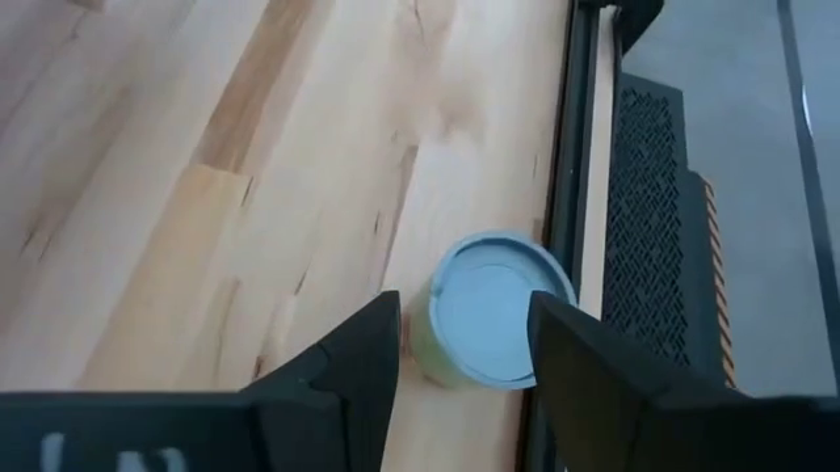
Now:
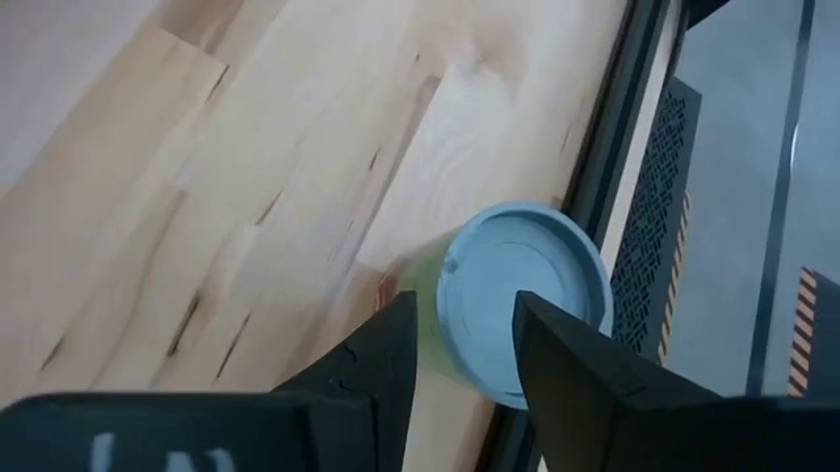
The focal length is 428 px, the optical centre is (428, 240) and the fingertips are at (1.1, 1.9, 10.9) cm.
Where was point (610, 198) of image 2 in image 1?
[581, 210]
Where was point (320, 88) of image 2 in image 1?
[324, 177]
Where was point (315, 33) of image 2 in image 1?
[312, 136]
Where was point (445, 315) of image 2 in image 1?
[441, 331]
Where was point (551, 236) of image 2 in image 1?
[518, 254]
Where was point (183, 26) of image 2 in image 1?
[216, 157]
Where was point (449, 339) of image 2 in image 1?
[447, 351]
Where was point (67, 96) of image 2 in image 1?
[144, 229]
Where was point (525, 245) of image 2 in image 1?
[499, 265]
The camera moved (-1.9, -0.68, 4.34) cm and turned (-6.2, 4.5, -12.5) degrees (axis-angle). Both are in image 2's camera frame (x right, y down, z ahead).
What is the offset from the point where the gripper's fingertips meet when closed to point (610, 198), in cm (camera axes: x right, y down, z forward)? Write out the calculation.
Match in image 1: (581, 210)
Lens distortion: small
With the camera's turn undone = (581, 210) rotated by (6.2, -4.5, 12.5) degrees = (553, 195)
Parallax in x = 553 - 610 = -57 px
Pixels from centre = 553 - 428 = 125 px
Depth = (focal length * move right - pixels from centre * move ahead) / parallax = (428 * (-1.9) - 125 * 4.34) / (-57) = (-813.2 - 542.5) / (-57) = -1355.7 / (-57) = 23.8 cm
Right of the camera = (x - centre x) * depth / focal length = (610 - 428) * 23.8 / 428 = 10.1 cm
Down from the camera = (y - centre y) * depth / focal length = (198 - 240) * 23.8 / 428 = -2.3 cm
Offset = (right, down, depth) - fingertips = (10.1, -2.3, 23.8) - (1.1, 1.9, 10.9) = (9.0, -4.2, 12.9) cm
Between the fingers? no
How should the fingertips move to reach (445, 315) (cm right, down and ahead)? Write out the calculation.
Match in image 1: (441, 331)
Lens distortion: small
With the camera's turn undone = (441, 331) rotated by (6.2, -4.5, 12.5) degrees = (393, 281)
Parallax in x = 393 - 445 = -52 px
Pixels from centre = 393 - 428 = -35 px
Depth = (focal length * move right - pixels from centre * move ahead) / parallax = (428 * (-1.9) - (-35) * 4.34) / (-52) = (-813.2 - (-151.9)) / (-52) = -661.3 / (-52) = 12.7 cm
Right of the camera = (x - centre x) * depth / focal length = (445 - 428) * 12.7 / 428 = 0.5 cm
Down from the camera = (y - centre y) * depth / focal length = (315 - 240) * 12.7 / 428 = 2.2 cm
Offset = (right, down, depth) - fingertips = (0.5, 2.2, 12.7) - (1.1, 1.9, 10.9) = (-0.6, 0.3, 1.8) cm
Between the fingers? no
